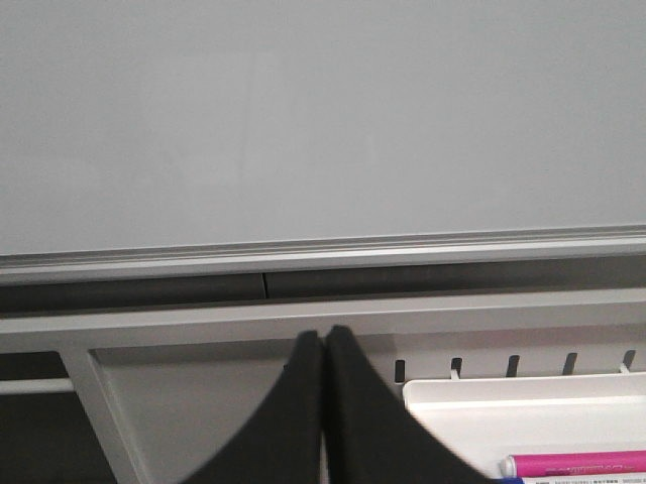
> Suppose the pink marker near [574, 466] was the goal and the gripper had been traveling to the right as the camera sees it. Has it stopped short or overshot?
Stopped short.
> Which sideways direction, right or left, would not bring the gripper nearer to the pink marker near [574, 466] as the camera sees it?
Left.
